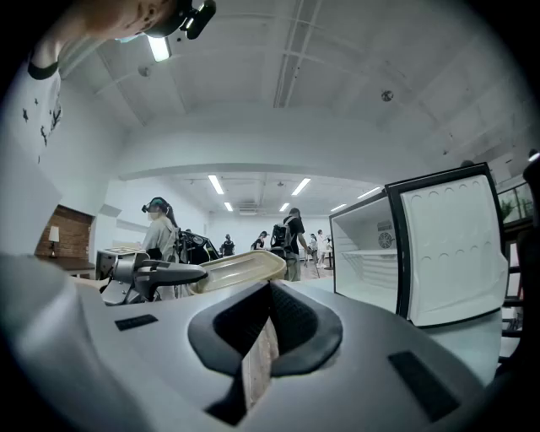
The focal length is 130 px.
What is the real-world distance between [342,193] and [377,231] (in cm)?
413.2

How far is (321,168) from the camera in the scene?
5.655 feet

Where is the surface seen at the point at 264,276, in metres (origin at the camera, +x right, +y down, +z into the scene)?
(-0.010, 0.095, 0.189)

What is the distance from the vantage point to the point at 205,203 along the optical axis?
459.1cm

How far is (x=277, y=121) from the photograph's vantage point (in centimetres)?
174.3

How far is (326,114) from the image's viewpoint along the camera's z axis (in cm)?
187.5

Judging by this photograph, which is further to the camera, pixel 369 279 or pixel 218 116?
pixel 218 116

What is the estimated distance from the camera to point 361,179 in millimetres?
1966

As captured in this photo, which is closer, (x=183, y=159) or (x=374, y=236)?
(x=374, y=236)

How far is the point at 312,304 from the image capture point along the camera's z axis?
2.54 inches

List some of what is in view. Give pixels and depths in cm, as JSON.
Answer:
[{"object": "container", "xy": [241, 271], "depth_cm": 20.6}]

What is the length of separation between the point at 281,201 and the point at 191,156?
365.9 cm

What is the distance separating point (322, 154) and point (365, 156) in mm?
944

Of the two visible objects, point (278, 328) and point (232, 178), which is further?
point (232, 178)

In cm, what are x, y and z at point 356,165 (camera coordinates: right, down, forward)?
(142.9, -83.6, 183.1)

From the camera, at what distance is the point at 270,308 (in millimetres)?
97

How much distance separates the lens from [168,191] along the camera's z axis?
2948 mm

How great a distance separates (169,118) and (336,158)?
9.502ft
